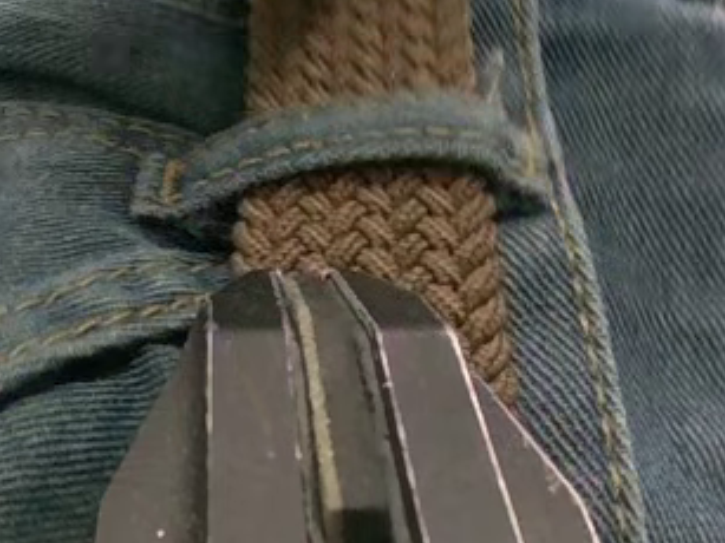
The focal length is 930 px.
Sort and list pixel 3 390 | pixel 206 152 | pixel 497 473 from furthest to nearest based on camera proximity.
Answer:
pixel 206 152
pixel 3 390
pixel 497 473

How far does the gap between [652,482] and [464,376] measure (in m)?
0.042

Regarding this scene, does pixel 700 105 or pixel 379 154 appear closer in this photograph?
pixel 379 154

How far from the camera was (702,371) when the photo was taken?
0.112 metres

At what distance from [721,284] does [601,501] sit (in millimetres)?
39

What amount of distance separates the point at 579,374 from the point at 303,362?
1.61 inches

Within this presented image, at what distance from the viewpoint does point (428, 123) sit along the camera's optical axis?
0.111 meters

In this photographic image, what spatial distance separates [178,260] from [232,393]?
4.6 centimetres

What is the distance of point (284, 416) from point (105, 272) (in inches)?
1.89

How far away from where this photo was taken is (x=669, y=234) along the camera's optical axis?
12.5cm

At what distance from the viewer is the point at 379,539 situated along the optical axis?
62mm

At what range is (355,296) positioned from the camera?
0.268 feet

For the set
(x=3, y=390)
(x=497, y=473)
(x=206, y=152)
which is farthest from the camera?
(x=206, y=152)

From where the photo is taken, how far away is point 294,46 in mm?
121

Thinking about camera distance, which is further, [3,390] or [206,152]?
[206,152]

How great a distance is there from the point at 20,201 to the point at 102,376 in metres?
0.032

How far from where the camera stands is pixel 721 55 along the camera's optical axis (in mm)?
138

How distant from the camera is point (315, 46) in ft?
0.394

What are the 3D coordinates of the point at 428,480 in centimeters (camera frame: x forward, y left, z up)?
(6.2, -0.4, -1.4)

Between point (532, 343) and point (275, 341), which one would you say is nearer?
point (275, 341)

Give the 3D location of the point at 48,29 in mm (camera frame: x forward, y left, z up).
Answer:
(132, 46, 36)

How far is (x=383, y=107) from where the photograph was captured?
0.369ft

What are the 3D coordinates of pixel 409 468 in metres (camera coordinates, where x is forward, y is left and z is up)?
(0.062, -0.003, -0.013)
